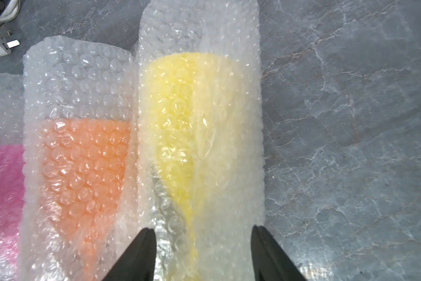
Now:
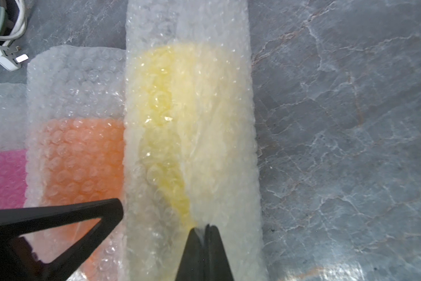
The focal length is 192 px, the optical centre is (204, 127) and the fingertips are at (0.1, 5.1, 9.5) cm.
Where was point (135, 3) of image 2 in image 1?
[154, 17]
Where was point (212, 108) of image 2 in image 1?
[226, 116]
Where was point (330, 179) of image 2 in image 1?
[327, 191]
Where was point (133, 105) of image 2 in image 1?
[151, 109]
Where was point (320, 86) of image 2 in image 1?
[323, 105]
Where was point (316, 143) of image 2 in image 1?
[315, 158]
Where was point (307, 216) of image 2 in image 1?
[304, 224]
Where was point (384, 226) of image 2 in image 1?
[370, 235]
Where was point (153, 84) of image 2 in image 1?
[172, 92]
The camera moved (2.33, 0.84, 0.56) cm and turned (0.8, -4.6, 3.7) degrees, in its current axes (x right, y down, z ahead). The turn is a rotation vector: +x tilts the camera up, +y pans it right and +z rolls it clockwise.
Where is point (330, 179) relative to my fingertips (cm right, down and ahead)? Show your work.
Match in image 1: (327, 191)
Lens distortion: small
Without the rotation = (327, 191) rotated by (-0.8, 4.6, -3.7) degrees = (355, 189)
Disparity in x = 355 - 330 = 25 px
Pixels from centre = 355 - 204 = 151 px
Depth = (focal length · move right - pixels from centre · move ahead) / disparity = (192 · 2.33 - 151 · 0.56) / 25 = (447.36 - 84.56) / 25 = 362.8 / 25 = 14.5 cm
Right of the camera ≈ 9.6 cm
Down from the camera ≈ 3.6 cm
Offset = (right, down, depth) - fingertips = (9.6, 3.6, 14.5) - (0.1, 5.1, 9.5) = (9.5, -1.5, 5.0) cm
Between the fingers? no
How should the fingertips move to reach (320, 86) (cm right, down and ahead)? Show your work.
Match in image 1: (323, 105)
Lens distortion: small
Without the rotation = (323, 105) rotated by (-0.8, 4.6, -3.7) degrees = (344, 98)
Disparity in x = 344 - 320 = 24 px
Pixels from centre = 344 - 204 = 140 px
Depth = (focal length · move right - pixels from centre · move ahead) / disparity = (192 · 2.33 - 140 · 0.56) / 24 = (447.36 - 78.4) / 24 = 368.96 / 24 = 15.4 cm
Right of the camera ≈ 9.4 cm
Down from the camera ≈ -3.1 cm
Offset = (right, down, depth) - fingertips = (9.4, -3.1, 15.4) - (0.1, 5.1, 9.5) = (9.3, -8.2, 5.9) cm
Between the fingers? no
